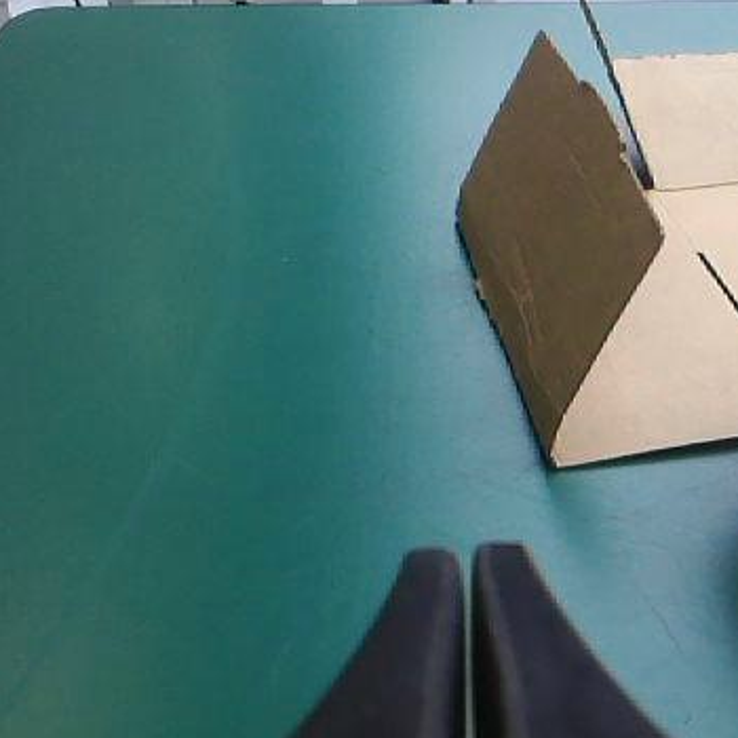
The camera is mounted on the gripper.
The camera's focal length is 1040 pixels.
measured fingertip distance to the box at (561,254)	12 in
